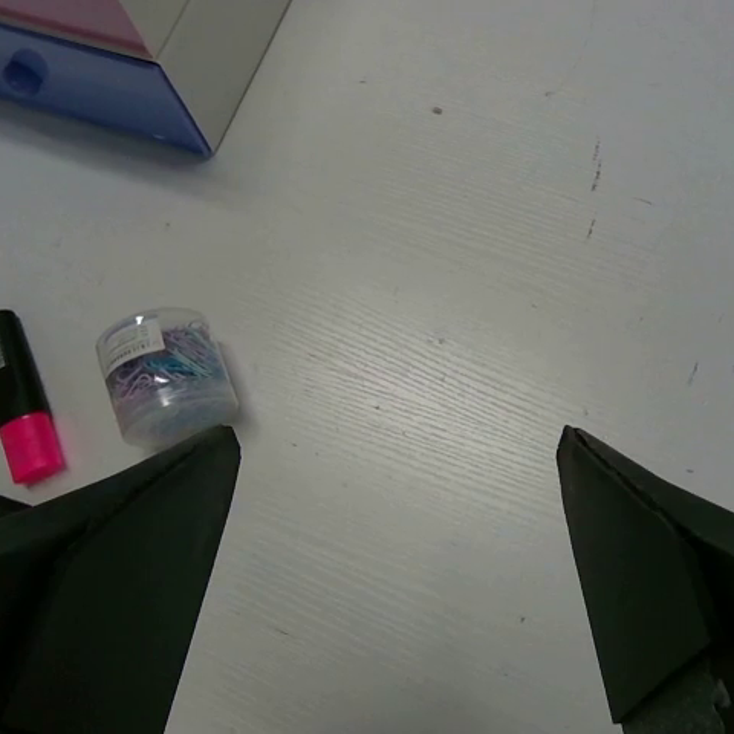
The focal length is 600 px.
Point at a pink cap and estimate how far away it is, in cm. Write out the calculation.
Pixel: (29, 439)
Opposite edges: (21, 416), (42, 479)
Apparent span = √((42 − 21)² + (479 − 416)²) = 66 px
Physical span ≈ 3.6 cm
Distance from the camera = focal length × physical span ÷ apparent span = 600 × 3.6 ÷ 66 = 32.7 cm
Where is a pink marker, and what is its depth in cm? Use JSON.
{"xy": [19, 404], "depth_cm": 33.0}
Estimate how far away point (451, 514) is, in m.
0.320
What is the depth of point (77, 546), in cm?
8.1
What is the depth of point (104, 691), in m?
0.089
